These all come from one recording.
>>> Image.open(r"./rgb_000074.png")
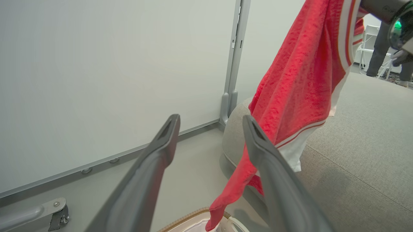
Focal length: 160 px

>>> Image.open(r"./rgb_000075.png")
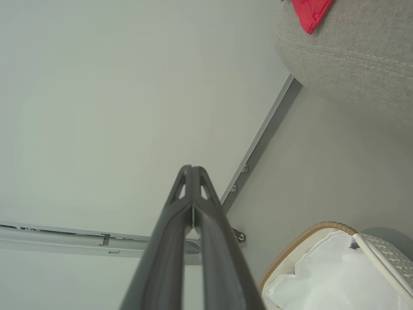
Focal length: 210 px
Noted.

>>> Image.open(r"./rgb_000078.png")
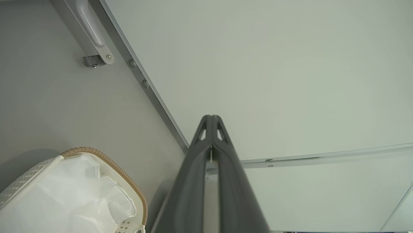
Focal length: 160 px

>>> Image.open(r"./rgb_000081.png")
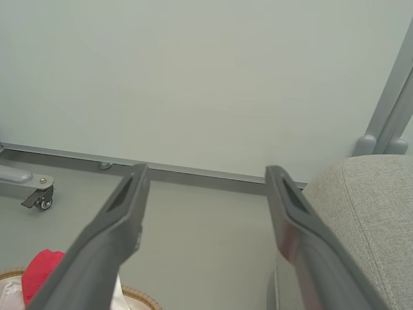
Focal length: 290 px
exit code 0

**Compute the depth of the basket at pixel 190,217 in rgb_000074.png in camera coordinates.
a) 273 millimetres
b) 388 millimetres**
b)

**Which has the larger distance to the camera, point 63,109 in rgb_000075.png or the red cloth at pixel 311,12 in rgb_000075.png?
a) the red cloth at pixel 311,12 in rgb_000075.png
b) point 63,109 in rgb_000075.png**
b)

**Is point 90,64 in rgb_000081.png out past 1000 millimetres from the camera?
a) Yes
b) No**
b)

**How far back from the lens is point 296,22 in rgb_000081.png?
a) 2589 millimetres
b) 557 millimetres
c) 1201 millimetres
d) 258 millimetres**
b)

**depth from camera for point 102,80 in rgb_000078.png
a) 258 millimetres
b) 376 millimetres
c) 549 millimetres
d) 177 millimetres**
c)

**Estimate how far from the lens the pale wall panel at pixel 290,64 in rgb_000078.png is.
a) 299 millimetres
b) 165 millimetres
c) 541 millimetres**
c)

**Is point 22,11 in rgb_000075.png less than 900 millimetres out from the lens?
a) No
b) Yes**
b)

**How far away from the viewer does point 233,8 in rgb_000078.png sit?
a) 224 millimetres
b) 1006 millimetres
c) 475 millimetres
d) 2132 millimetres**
c)

